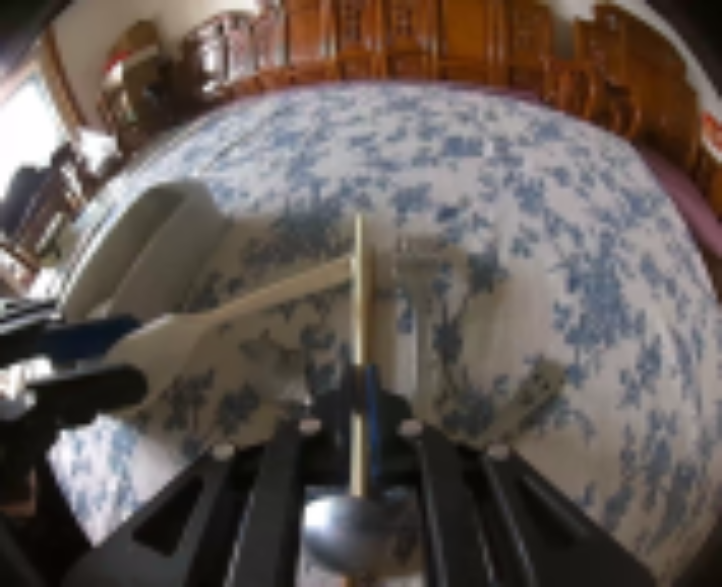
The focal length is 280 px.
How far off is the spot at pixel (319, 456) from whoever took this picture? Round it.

0.07 metres

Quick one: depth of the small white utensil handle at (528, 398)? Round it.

0.12 metres

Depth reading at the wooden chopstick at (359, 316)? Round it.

0.13 metres

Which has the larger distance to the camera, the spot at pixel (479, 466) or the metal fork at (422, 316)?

the metal fork at (422, 316)

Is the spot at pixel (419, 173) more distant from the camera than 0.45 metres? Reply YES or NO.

NO

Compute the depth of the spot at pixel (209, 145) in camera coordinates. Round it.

0.40 metres

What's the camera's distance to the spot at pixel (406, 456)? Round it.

0.07 metres

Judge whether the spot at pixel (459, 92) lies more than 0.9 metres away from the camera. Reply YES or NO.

NO

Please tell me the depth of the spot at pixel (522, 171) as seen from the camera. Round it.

0.22 metres

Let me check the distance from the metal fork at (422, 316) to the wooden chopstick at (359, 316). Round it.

0.04 metres

